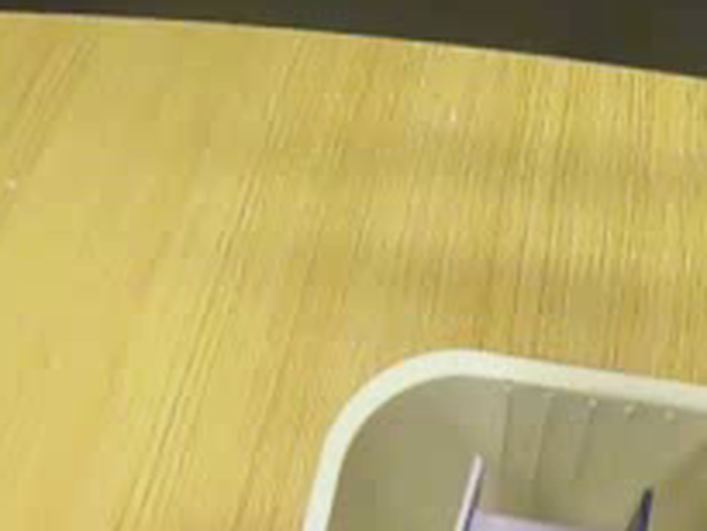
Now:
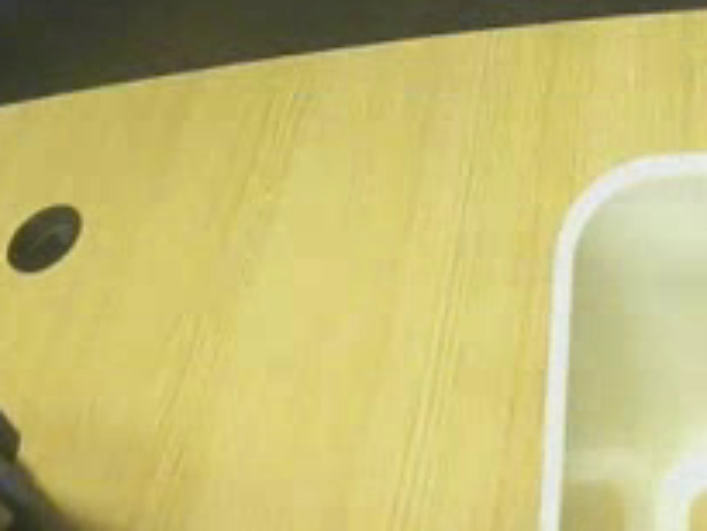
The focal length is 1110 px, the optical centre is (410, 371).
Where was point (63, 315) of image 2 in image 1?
out of view
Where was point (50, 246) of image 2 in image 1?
out of view
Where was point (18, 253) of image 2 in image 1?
out of view
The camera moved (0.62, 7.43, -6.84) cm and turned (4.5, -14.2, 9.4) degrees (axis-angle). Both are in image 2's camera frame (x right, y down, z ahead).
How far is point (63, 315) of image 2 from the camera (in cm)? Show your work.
In image 1: out of view, so can't triangulate
Depth ≈ 65.5 cm
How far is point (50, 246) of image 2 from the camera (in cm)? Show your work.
In image 1: out of view, so can't triangulate
Depth ≈ 70.2 cm
